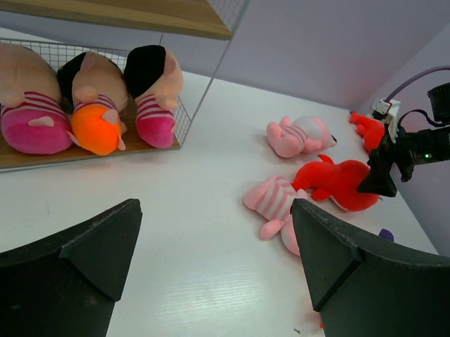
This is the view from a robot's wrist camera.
**Which of the pink animal seen at (306, 135) and the wooden board seen at (193, 17) is at the front, depth-wise?**
Should be the wooden board.

**What is the real-world size of the pink animal seen at (306, 135) at its longest?**
Best guess, 0.15 meters.

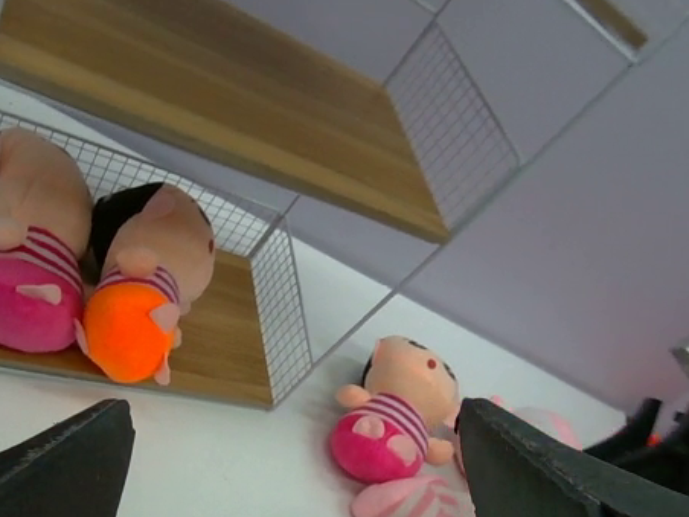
**Which of the doll seen at (153, 241) and the wooden board seen at (136, 48) is at the front, depth-wise?**
Should be the wooden board.

**What is the real-world size of the doll seen at (153, 241) at its longest?**
Best guess, 0.16 meters.

